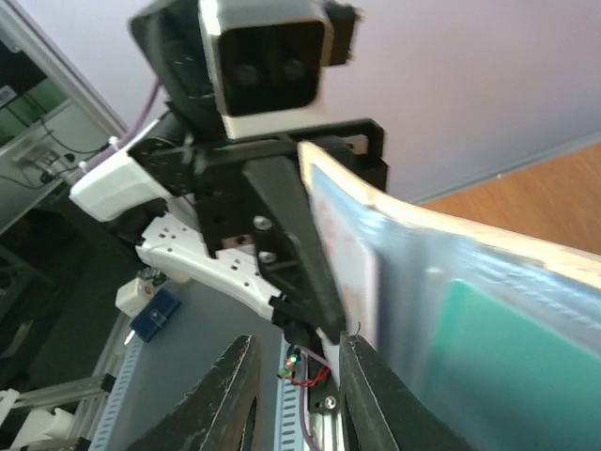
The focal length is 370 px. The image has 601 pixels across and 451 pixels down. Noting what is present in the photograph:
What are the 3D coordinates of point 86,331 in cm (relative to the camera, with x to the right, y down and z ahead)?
(-144.6, 74.3, 250.8)

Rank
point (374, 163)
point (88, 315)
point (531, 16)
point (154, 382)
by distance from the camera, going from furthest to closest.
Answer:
1. point (88, 315)
2. point (154, 382)
3. point (531, 16)
4. point (374, 163)

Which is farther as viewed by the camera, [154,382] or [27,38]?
[154,382]

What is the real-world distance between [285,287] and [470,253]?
101 millimetres

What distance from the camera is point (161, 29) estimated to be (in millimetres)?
193

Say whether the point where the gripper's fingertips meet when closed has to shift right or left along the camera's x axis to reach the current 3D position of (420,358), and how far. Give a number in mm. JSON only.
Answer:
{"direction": "right", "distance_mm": 30}

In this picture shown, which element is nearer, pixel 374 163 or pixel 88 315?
pixel 374 163

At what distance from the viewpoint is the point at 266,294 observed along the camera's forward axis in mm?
447

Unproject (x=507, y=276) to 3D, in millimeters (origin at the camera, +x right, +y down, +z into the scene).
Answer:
(38, 10, 67)

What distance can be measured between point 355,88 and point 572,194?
359mm

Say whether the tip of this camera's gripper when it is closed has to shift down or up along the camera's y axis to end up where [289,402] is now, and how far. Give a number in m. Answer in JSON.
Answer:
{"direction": "down", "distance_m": 0.217}

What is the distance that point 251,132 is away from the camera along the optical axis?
170 mm

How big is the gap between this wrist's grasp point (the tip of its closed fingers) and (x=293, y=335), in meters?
0.370

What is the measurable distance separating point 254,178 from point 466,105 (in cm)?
57.9

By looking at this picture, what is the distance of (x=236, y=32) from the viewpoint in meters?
0.120

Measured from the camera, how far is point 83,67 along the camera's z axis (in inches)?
23.23

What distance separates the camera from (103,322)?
2.478 meters

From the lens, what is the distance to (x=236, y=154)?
0.536 ft

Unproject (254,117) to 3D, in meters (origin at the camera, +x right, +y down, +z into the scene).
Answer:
(-0.018, -0.045, 0.159)

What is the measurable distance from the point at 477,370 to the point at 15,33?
0.727 meters

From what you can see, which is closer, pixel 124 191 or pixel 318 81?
pixel 318 81

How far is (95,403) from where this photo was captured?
703 millimetres

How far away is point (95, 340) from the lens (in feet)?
7.827

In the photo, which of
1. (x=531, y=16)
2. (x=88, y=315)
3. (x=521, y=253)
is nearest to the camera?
(x=521, y=253)

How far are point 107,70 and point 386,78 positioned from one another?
0.450 metres

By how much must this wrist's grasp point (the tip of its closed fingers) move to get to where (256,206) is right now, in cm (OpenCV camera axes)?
(-1.8, -4.1, 6.1)

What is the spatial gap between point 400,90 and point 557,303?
599 mm
